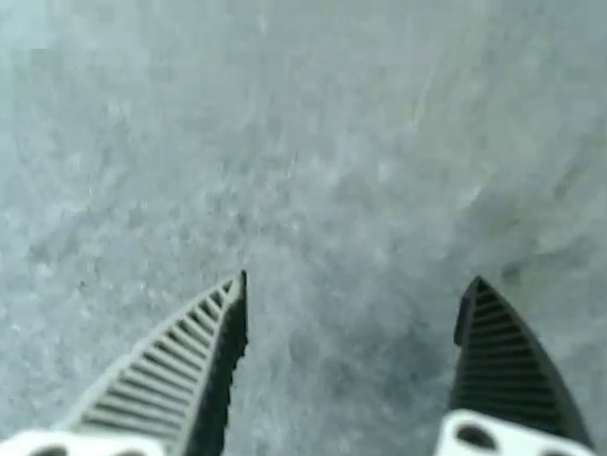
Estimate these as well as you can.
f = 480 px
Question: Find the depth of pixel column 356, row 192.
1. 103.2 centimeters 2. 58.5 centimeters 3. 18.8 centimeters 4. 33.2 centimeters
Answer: 3.

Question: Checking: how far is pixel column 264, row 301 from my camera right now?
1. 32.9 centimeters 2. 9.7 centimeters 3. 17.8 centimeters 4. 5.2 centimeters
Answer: 3.

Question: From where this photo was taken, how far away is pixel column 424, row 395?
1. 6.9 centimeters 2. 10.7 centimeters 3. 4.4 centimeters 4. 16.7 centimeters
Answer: 4.

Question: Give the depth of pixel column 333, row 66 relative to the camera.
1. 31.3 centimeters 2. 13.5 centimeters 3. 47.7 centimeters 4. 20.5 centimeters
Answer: 4.

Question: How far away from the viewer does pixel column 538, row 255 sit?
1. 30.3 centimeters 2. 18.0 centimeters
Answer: 2.

